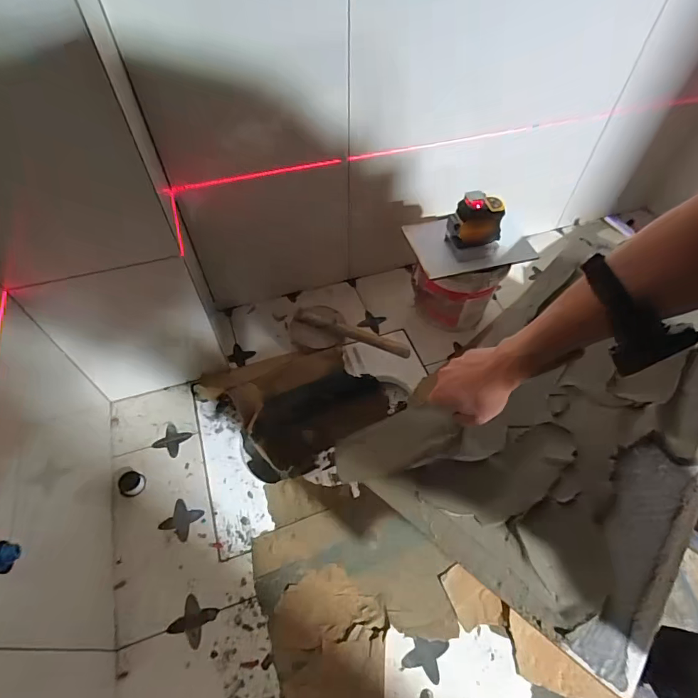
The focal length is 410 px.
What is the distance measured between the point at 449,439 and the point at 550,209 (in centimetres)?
126.9

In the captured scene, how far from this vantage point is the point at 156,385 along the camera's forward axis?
1112 millimetres

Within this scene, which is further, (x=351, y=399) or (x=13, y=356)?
(x=351, y=399)

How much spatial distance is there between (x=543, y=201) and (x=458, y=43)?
614mm

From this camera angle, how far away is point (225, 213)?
3.493 ft

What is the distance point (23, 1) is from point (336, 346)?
835mm

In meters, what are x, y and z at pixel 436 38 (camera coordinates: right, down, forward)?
(0.235, -0.822, 1.123)

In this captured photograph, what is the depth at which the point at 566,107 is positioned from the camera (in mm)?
1242

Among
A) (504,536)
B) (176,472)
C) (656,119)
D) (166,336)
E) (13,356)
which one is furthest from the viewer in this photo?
(656,119)

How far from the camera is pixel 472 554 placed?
21.11 inches

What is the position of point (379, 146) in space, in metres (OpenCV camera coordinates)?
(0.114, -0.732, 1.525)

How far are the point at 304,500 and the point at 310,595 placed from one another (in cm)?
19.1

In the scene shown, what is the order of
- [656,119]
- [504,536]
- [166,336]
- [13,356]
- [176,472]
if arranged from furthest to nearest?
[656,119]
[166,336]
[176,472]
[13,356]
[504,536]

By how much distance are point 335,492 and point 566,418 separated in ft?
1.707

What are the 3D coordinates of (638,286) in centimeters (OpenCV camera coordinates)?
(25.7, -5.5, 36.0)

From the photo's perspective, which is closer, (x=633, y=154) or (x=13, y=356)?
(x=13, y=356)

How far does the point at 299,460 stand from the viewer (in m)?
1.113

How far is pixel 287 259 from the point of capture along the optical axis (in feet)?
4.087

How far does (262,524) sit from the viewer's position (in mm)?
894

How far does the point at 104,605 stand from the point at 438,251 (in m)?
1.043

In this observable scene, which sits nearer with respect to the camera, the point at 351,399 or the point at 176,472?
the point at 176,472

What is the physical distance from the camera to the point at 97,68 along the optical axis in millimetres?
587

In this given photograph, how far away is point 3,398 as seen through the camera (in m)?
0.821
